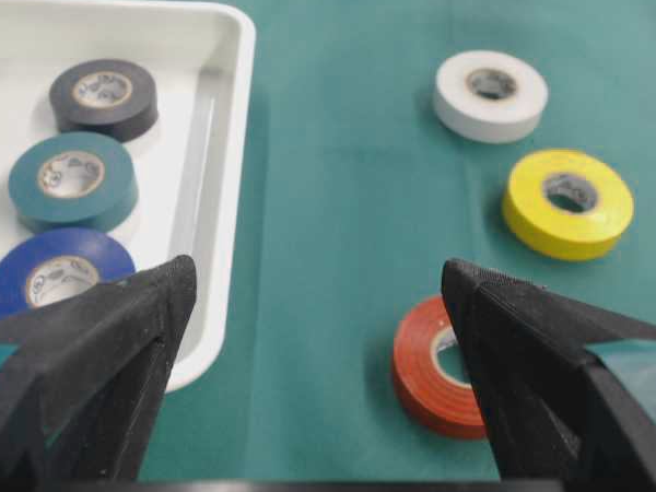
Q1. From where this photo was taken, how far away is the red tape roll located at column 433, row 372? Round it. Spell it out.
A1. thirteen inches

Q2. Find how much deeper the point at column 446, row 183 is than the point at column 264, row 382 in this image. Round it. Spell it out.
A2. four inches

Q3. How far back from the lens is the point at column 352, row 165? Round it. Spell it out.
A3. eighteen inches

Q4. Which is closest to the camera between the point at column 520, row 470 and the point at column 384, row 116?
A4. the point at column 520, row 470

